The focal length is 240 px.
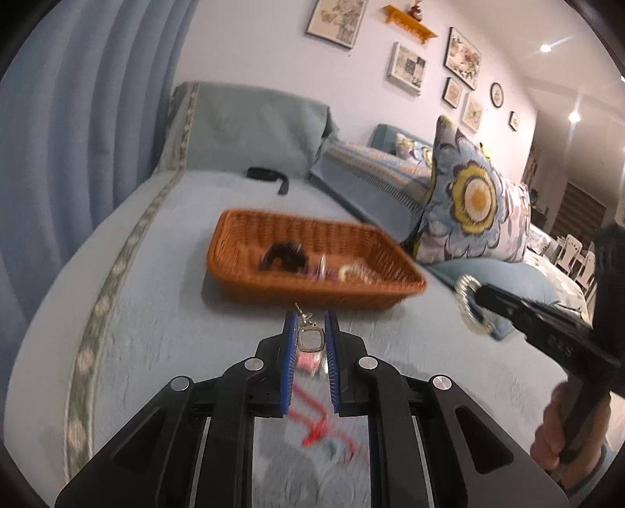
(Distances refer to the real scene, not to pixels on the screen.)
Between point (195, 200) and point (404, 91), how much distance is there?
1.542 metres

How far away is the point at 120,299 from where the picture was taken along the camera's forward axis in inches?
9.10

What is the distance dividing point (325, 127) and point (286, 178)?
427mm

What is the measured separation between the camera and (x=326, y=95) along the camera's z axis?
116.4 centimetres

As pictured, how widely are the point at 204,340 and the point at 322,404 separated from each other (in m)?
0.136

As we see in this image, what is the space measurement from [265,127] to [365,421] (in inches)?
45.97

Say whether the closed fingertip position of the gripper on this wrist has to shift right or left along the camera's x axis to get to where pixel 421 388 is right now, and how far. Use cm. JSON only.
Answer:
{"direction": "right", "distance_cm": 3.7}

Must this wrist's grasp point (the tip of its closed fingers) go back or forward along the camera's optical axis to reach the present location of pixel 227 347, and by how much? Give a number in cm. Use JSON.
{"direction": "forward", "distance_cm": 9.6}

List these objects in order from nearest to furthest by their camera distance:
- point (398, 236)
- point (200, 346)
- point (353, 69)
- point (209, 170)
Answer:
point (200, 346) → point (398, 236) → point (209, 170) → point (353, 69)

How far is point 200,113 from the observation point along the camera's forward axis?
0.875 meters

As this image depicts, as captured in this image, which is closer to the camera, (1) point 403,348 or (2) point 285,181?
(1) point 403,348

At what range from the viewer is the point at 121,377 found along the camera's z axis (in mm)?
152

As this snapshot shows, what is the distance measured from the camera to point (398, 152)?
1.257 meters

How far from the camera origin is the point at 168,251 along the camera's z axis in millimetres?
345

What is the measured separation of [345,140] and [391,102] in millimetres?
452

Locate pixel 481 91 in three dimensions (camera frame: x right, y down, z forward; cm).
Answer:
(158.7, -156.3, 139.3)

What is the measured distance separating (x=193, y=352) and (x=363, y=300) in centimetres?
21.4

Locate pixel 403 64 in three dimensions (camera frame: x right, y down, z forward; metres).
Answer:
(0.615, -1.303, 1.132)

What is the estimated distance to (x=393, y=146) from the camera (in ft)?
4.238

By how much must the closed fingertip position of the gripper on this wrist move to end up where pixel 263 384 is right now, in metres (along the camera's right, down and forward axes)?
(-0.015, 0.006, -0.061)

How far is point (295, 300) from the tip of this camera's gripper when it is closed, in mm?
160

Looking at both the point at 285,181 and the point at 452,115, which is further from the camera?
the point at 452,115

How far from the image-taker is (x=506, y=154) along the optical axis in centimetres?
190.5

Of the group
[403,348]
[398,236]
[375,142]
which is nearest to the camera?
[403,348]

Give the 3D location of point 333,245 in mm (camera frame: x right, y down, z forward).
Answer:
(40, -24, 435)

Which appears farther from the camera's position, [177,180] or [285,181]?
[285,181]

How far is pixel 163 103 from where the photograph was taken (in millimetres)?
813
